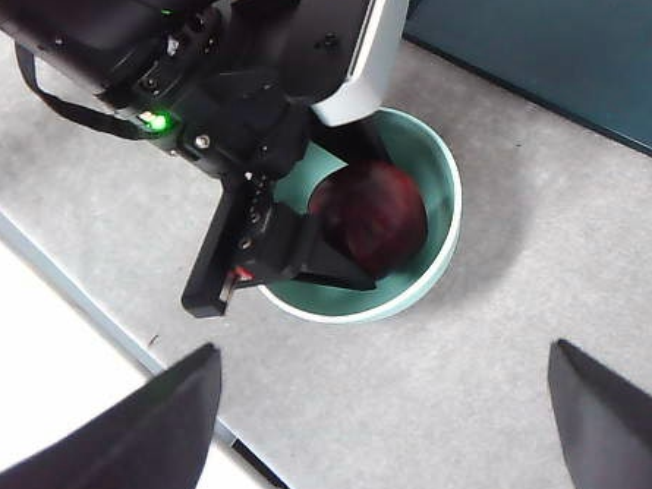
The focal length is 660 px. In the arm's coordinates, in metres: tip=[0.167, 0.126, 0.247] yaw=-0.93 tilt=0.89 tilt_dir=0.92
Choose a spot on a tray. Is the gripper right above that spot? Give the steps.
Tray: pixel (635, 15)
Where the gripper would land: (535, 475)
Error right in the image ≈ 0.084 m
Error up in the image ≈ 0.250 m
Image right, in the arm's axes = (cos(yaw), sin(yaw)) = (cos(-0.93), sin(-0.93)) = (0.598, -0.802)
Image up, in the arm's axes = (-sin(yaw), cos(yaw)) = (0.802, 0.598)
Move = error right × image right + error up × image up = 0.084 × (0.598, -0.802) + 0.250 × (0.802, 0.598) = (0.251, 0.082) m
Target = tip + move = (0.167, 0.126) + (0.251, 0.082) = (0.418, 0.208) m
Length of the move = √(0.251² + 0.082²) = 0.264 m
Lined up (within 0.02 m)? 0.264 ≥ 0.02, so no
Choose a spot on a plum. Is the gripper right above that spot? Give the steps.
Plum: pixel (368, 214)
Where the gripper would land: (535, 475)
Error right in the image ≈ -0.057 m
Error up in the image ≈ 0.109 m
Image right, in the arm's axes = (cos(yaw), sin(yaw)) = (cos(-0.93), sin(-0.93)) = (0.598, -0.802)
Image up, in the arm's axes = (-sin(yaw), cos(yaw)) = (0.802, 0.598)
Move = error right × image right + error up × image up = -0.057 × (0.598, -0.802) + 0.109 × (0.802, 0.598) = (0.053, 0.111) m
Target = tip + move = (0.167, 0.126) + (0.053, 0.111) = (0.220, 0.237) m
Length of the move = √(0.053² + 0.111²) = 0.123 m
Lined up (within 0.02 m)? 0.123 ≥ 0.02, so no
